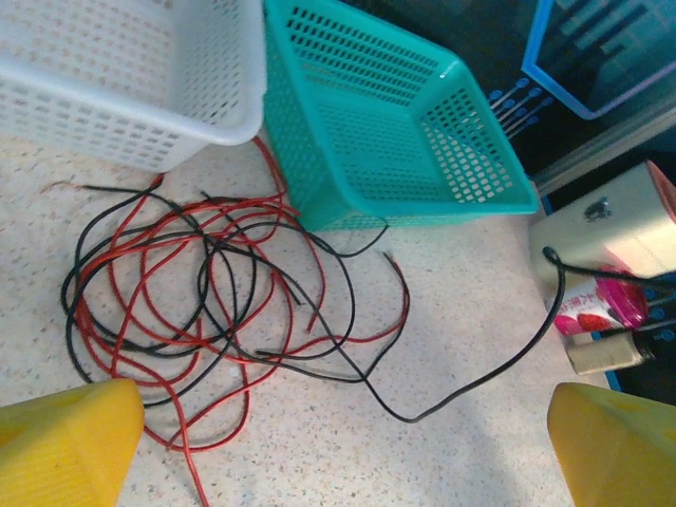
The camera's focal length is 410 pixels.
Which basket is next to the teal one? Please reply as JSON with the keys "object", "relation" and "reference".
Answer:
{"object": "white basket", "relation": "next to", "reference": "teal basket"}
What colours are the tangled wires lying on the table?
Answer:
Red and black
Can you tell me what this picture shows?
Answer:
A loose tangle of wires lies on a speckled tabletop beside two plastic baskets, with a few containers off to the right and yellow gripper fingers at the bottom corners.
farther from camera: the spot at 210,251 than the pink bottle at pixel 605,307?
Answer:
no
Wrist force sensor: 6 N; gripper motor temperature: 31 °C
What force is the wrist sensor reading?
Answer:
6 N
